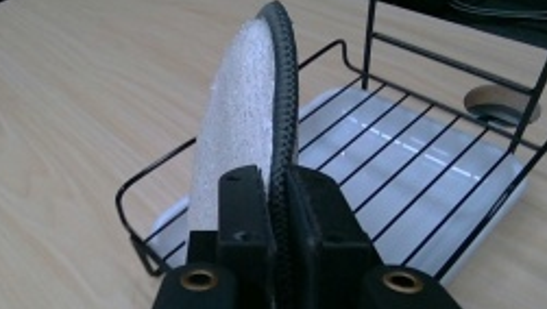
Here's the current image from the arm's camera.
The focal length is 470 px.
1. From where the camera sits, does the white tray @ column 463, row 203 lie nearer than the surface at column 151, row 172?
Yes
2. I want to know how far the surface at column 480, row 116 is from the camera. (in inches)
About 13.6 inches.
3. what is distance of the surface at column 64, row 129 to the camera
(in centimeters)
The depth is 36.8 centimeters.
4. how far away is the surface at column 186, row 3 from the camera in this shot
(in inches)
Roughly 19.8 inches.
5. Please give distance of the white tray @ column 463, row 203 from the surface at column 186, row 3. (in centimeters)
They're about 36.3 centimeters apart.
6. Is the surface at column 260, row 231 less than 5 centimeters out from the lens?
No
